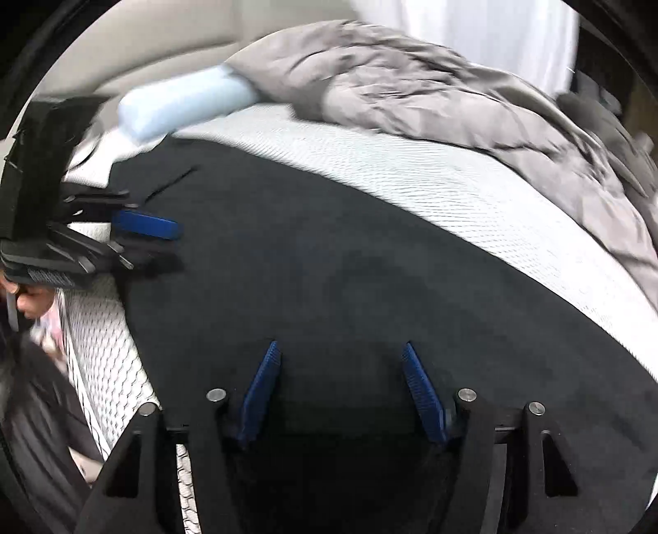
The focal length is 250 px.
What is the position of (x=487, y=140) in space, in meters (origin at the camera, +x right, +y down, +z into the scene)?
(0.305, -0.296, 0.399)

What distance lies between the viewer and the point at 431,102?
424 millimetres

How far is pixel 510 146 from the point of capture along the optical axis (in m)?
0.38

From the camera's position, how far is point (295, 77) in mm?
501

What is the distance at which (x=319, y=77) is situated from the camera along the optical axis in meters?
0.49

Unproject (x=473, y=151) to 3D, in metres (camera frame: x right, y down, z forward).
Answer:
(0.282, -0.277, 0.427)

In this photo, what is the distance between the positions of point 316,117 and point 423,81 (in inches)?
11.57

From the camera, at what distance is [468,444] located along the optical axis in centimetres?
5.3

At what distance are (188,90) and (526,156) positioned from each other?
89.1cm

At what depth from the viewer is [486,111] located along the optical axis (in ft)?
1.25

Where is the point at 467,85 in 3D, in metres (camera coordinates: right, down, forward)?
(0.324, -0.502, 0.432)

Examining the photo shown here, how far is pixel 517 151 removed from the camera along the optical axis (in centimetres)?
38.0

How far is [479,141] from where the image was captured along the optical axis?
1.330ft

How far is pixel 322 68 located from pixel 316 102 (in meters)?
0.16

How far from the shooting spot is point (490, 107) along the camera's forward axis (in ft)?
1.24

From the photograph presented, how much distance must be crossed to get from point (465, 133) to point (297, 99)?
39.1cm
